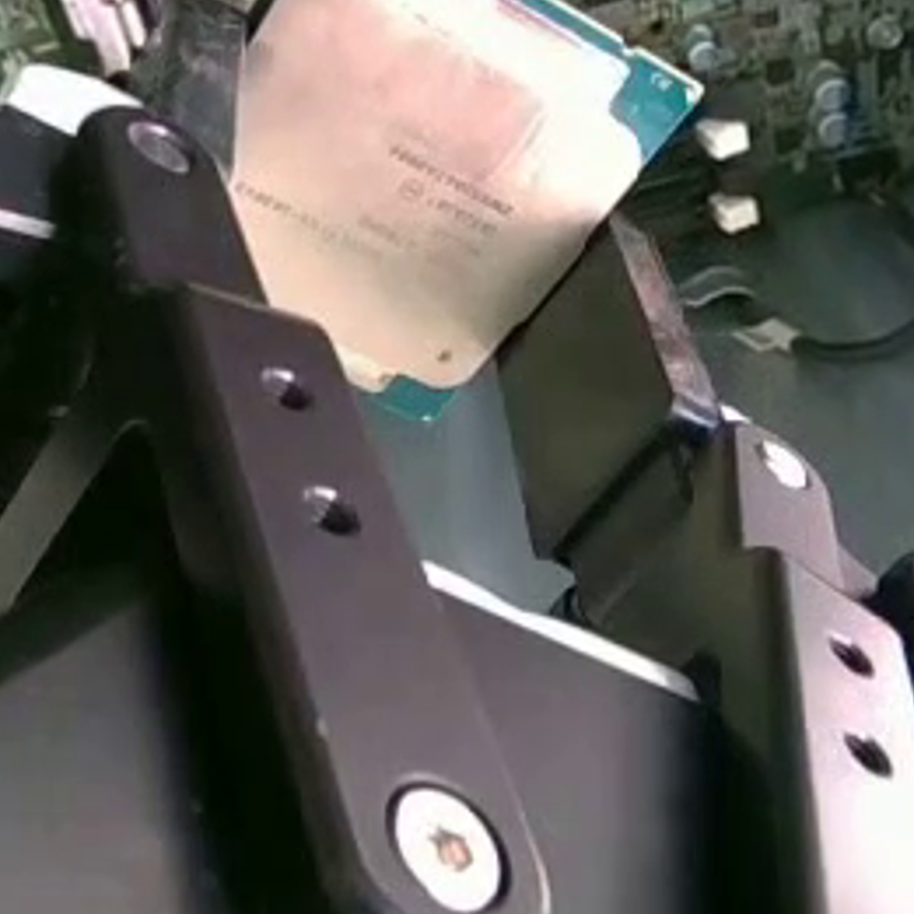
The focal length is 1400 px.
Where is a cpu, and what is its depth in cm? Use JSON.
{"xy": [442, 152], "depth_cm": 14.3}
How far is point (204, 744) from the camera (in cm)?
7.0
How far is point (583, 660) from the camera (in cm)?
8.9
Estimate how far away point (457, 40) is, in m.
0.136
